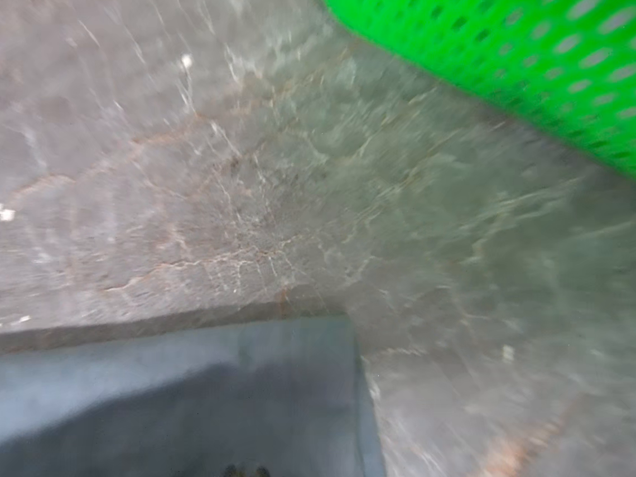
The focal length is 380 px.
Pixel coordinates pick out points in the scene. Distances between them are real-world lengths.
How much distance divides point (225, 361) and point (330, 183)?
0.081 meters

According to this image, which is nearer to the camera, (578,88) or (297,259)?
(578,88)

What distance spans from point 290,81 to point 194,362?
0.119 meters

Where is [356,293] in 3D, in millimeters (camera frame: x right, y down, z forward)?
(14, 21, 156)

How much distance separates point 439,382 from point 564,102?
9.6 centimetres

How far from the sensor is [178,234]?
0.511 feet

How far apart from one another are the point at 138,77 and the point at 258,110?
5.8 centimetres

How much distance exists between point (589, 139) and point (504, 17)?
0.056 meters

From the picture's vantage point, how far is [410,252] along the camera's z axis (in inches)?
6.27

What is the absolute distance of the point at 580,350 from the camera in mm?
156

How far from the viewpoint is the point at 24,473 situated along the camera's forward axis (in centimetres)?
12.8

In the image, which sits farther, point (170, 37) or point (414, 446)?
point (170, 37)

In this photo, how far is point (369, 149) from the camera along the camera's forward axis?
165mm

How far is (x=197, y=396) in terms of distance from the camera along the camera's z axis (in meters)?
0.140

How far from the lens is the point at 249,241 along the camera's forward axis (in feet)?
0.514

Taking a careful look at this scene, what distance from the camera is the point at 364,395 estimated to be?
0.147 m

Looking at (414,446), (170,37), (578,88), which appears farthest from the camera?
(170,37)

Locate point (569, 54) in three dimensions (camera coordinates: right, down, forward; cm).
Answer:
(6.3, -4.4, 11.5)

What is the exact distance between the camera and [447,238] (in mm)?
161

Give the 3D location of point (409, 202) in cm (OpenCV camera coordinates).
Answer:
(3.5, -1.3, 16.2)

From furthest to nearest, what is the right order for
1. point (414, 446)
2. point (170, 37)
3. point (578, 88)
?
point (170, 37)
point (414, 446)
point (578, 88)

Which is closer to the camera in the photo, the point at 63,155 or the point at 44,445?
the point at 44,445

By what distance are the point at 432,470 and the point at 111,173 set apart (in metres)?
0.175
